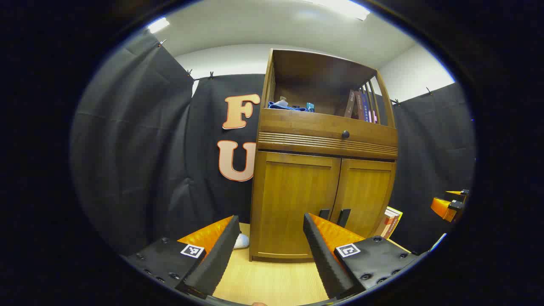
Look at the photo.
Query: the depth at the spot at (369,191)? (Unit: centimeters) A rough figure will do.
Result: 32
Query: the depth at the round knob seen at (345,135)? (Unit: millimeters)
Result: 338
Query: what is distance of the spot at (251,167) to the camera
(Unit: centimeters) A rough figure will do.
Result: 95
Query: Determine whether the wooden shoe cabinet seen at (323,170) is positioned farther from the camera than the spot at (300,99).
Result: No
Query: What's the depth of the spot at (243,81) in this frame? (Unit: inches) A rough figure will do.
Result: 37
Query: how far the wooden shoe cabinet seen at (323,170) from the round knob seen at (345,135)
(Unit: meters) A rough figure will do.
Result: 0.13
